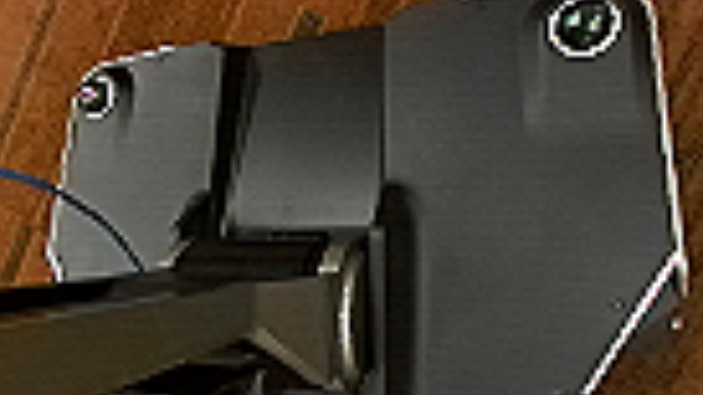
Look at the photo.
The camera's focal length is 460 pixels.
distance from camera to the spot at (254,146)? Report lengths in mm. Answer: 522
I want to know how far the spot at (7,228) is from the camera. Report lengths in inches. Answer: 39.6
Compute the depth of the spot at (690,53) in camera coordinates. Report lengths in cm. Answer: 60.3
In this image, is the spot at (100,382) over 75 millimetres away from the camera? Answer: yes
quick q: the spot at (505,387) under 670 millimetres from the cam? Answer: yes
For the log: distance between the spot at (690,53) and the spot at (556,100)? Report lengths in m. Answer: 0.338
